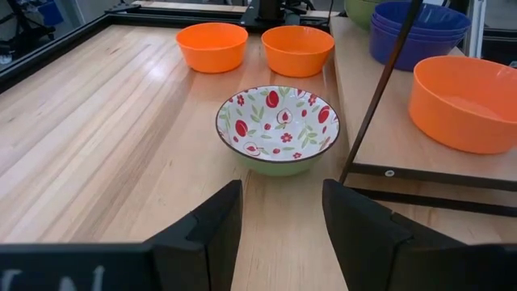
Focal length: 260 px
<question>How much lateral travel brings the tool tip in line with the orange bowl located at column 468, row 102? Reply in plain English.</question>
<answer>It's 0.220 metres right.</answer>
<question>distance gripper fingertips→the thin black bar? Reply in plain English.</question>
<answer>The thin black bar is 0.119 metres away.</answer>
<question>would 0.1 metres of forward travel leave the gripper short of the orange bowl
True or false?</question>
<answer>True</answer>
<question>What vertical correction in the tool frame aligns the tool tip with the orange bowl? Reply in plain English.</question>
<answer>About 0.006 metres up.</answer>
